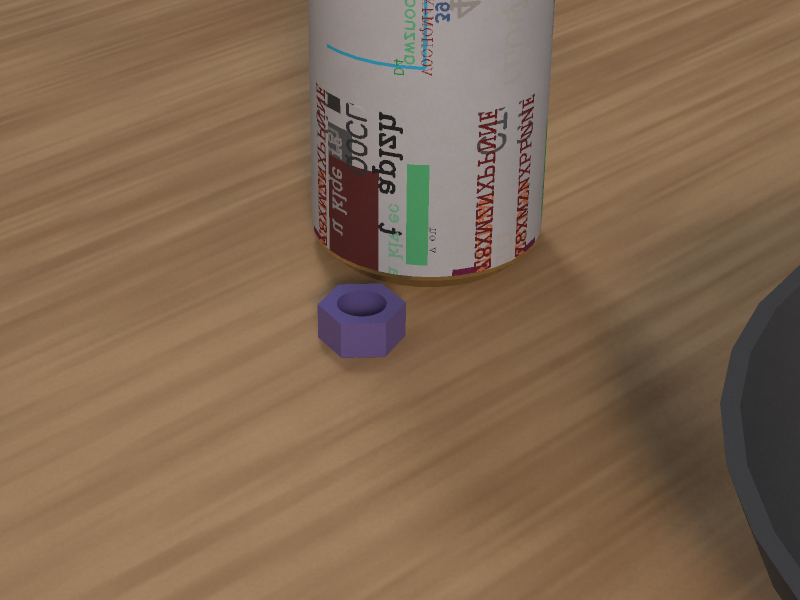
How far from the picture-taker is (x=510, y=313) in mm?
369

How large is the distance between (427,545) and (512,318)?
79 mm

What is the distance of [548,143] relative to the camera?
0.442m

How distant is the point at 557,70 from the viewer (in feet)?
1.583

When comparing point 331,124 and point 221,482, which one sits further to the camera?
point 331,124

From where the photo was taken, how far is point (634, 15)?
1.703ft

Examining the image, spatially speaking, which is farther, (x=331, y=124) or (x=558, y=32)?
(x=558, y=32)

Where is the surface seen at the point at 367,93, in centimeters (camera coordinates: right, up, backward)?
(-0.7, 4.3, -35.4)

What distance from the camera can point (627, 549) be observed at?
0.301m

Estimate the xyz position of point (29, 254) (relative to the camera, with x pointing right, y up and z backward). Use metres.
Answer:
(-0.085, 0.010, -0.389)

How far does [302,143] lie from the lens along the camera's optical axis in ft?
1.445

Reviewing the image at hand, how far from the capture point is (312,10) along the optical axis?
36.0 centimetres

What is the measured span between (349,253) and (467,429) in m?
0.062

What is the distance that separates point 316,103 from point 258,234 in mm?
43

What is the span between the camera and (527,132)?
0.365 meters

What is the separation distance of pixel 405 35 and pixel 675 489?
4.16 inches

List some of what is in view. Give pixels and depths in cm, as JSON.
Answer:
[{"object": "nut", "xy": [361, 320], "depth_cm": 35.0}]

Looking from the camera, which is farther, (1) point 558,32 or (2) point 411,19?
(1) point 558,32
